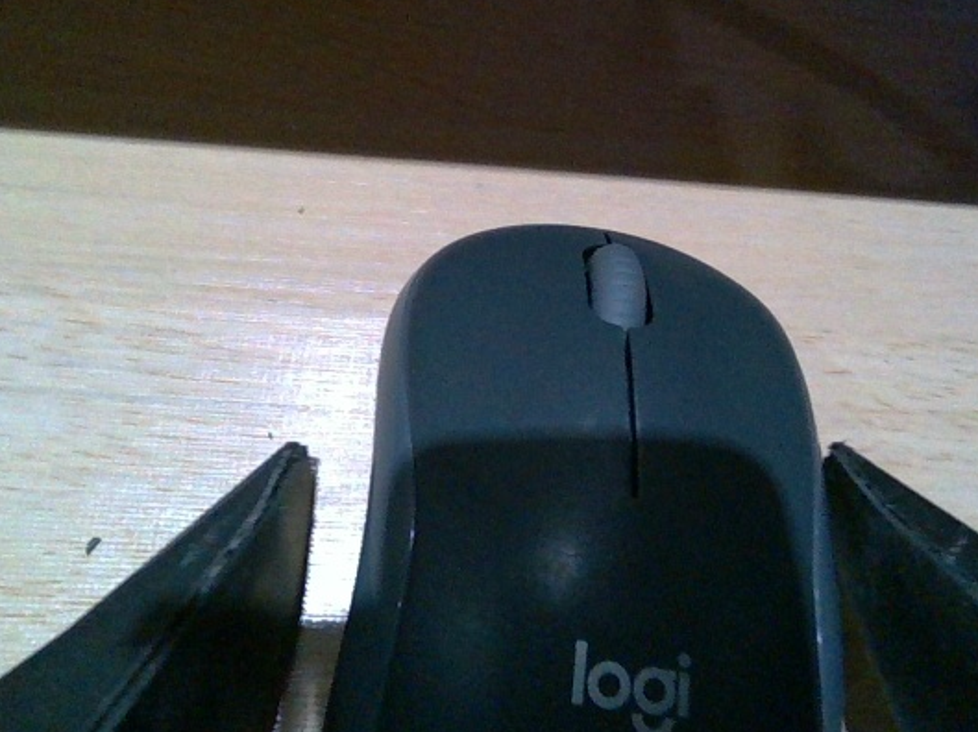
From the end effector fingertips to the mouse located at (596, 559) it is 0.022 m.
